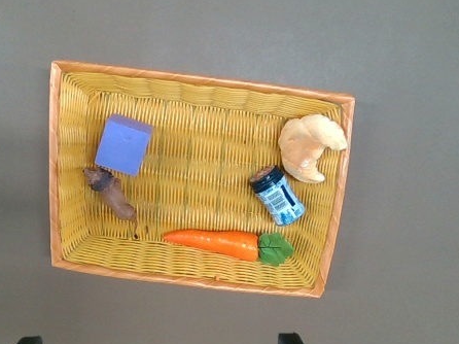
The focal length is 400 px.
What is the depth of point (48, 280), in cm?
63.3
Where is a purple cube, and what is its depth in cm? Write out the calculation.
Pixel: (126, 137)
Edges: (115, 170), (131, 118)
Size in pixels = √((131 − 115)² + (170 − 118)²) = 54 px
Physical size ≈ 7.5 cm
Distance = focal length × physical size ÷ size in pixels = 400 × 7.5 ÷ 54 = 55.6 cm
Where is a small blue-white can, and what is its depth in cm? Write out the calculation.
Pixel: (270, 183)
Edges: (260, 170), (293, 221)
Size in pixels = √((293 − 260)² + (221 − 170)²) = 61 px
Physical size ≈ 8.5 cm
Distance = focal length × physical size ÷ size in pixels = 400 × 8.5 ÷ 61 = 55.7 cm
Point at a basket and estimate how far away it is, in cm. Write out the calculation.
Pixel: (217, 126)
Edges: (49, 164), (343, 198)
Size in pixels = √((343 − 49)² + (198 − 164)²) = 296 px
Physical size ≈ 39.6 cm
Distance = focal length × physical size ÷ size in pixels = 400 × 39.6 ÷ 296 = 53.5 cm
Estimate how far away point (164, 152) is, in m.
0.585
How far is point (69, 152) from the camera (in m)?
0.545
